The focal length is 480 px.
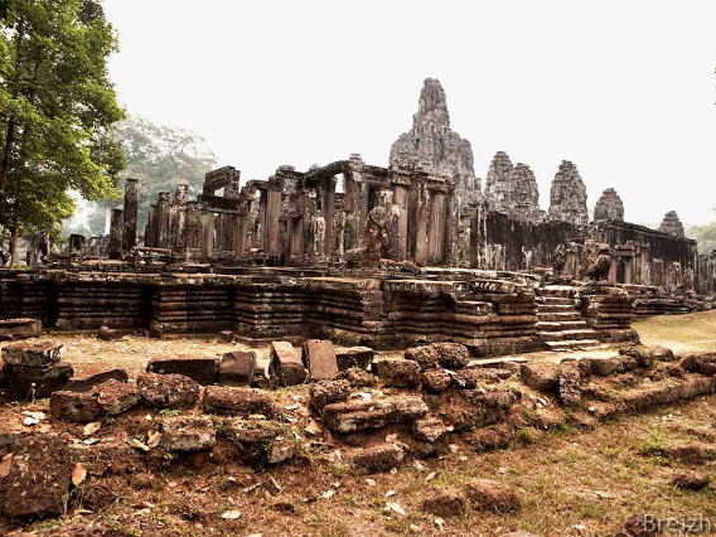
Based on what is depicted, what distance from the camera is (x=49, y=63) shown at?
53.3ft

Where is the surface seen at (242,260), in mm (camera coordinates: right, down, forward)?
(-4379, -315, 18492)

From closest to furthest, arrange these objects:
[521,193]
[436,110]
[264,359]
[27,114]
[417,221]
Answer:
[264,359], [27,114], [417,221], [521,193], [436,110]

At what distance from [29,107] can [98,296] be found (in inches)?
256

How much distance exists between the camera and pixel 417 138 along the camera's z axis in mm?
46791

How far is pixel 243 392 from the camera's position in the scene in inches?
162

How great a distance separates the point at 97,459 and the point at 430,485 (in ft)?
7.70

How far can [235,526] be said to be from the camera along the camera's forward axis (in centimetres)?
298

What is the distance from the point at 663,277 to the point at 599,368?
94.4ft

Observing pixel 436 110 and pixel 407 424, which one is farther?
pixel 436 110

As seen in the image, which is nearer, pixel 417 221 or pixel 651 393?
pixel 651 393

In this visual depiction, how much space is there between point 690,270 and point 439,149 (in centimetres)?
2491

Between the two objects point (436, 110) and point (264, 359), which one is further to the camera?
point (436, 110)

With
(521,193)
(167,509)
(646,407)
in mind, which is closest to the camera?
(167,509)

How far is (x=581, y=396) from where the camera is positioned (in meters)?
5.65

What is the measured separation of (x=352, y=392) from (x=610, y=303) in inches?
397

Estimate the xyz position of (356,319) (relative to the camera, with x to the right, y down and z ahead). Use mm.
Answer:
(-29, 971, 9171)

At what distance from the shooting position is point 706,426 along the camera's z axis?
5426mm

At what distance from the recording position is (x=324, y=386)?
174 inches

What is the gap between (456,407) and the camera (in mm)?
4637

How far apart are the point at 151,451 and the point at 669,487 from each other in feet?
13.3

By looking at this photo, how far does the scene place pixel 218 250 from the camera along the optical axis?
21871mm

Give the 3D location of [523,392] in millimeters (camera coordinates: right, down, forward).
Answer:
(1858, 1389, 5322)
